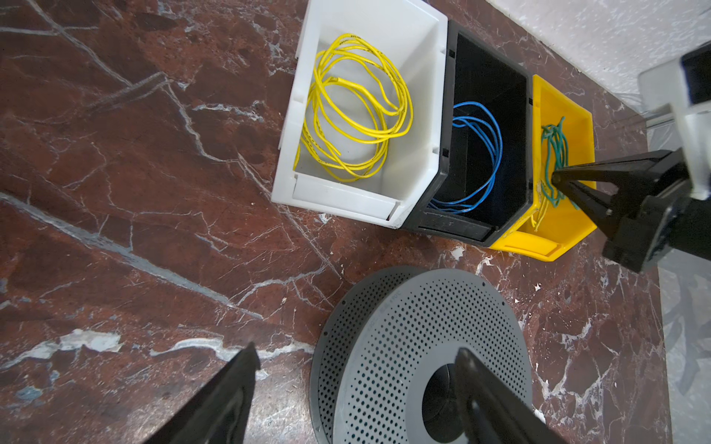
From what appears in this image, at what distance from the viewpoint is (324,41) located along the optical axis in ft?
0.780

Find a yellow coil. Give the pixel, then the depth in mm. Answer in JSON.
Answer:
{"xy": [354, 175], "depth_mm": 245}

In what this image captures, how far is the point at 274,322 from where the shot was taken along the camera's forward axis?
0.706 ft

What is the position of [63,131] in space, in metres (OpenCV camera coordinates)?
(-0.203, -0.059, 0.174)

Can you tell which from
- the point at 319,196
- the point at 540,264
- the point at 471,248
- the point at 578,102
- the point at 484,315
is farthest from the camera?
the point at 578,102

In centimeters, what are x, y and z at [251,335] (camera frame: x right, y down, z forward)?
(-8.5, 8.9, 20.7)

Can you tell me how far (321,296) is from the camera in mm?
234

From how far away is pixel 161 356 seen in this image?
0.182m

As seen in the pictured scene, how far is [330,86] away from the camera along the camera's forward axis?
0.254 meters

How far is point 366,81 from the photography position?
0.265 meters

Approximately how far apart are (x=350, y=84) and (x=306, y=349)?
0.240m

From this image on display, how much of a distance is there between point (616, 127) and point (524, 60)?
29.2 centimetres

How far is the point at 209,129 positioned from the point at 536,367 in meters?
0.474

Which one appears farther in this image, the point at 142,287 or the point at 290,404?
the point at 290,404

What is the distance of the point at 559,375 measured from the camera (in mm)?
360

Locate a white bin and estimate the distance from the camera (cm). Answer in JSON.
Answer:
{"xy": [384, 23], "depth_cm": 22.8}

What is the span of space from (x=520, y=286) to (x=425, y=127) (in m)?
0.270

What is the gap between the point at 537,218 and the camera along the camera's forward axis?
32.7 centimetres

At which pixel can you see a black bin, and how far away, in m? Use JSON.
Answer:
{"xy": [489, 77], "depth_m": 0.273}

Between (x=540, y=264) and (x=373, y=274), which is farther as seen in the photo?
(x=540, y=264)
